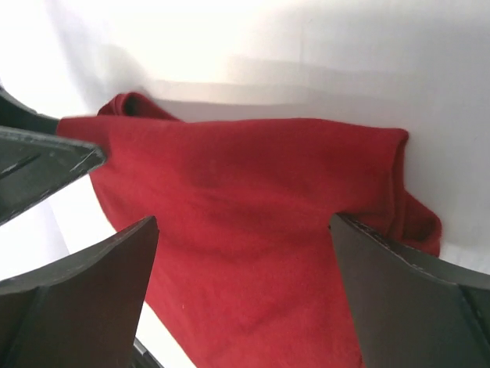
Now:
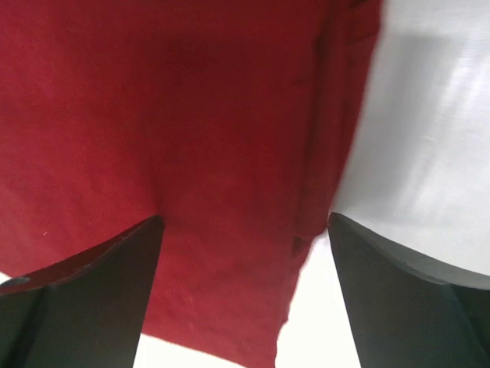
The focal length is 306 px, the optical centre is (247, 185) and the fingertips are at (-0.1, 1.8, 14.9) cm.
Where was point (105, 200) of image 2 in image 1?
[221, 303]
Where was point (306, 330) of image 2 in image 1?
out of view
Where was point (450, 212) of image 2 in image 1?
out of view
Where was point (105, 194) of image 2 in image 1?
[221, 299]
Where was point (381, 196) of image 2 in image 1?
out of view
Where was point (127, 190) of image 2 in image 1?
[237, 303]
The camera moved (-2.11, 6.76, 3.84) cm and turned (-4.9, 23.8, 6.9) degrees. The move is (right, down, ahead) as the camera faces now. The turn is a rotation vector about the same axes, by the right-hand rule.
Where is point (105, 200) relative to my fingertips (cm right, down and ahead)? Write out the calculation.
Same point in image 1: (221, 303)
Lens distortion: small
With the camera's turn undone = (221, 303) rotated by (4.9, -23.8, -6.9) degrees = (99, 296)
Shift in y = 296 - 200 = 96 px
Pixels from centre = 296 - 185 = 111 px
Depth = (focal length · move down - pixels from centre · move ahead) / shift = (306 · 6.76 - 111 · 3.84) / 96 = (2068.56 - 426.24) / 96 = 1642.32 / 96 = 17.1 cm
Right of the camera = (x - centre x) · depth / focal length = (105 - 247) · 17.1 / 306 = -7.9 cm
Down from the camera = (y - centre y) · depth / focal length = (200 - 185) · 17.1 / 306 = 0.8 cm
From the fingertips = (right, down, depth) - fingertips = (-7.9, 0.8, 17.1) - (-0.1, 1.8, 14.9) = (-7.8, -1.0, 2.2) cm
If I closed now, would that point be between the fingertips? no
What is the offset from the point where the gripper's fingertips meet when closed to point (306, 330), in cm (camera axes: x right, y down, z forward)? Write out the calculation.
Same point in image 1: out of view, so can't triangulate
Estimated depth ≈ 19.9 cm
Right of the camera = (x - centre x) · depth / focal length = (306 - 247) · 19.9 / 306 = 3.8 cm
Down from the camera = (y - centre y) · depth / focal length = (330 - 185) · 19.9 / 306 = 9.4 cm
From the fingertips = (right, down, depth) - fingertips = (3.8, 9.4, 19.9) - (-0.1, 1.8, 14.9) = (3.9, 7.6, 5.0) cm
If I closed now, would that point be between the fingertips? no
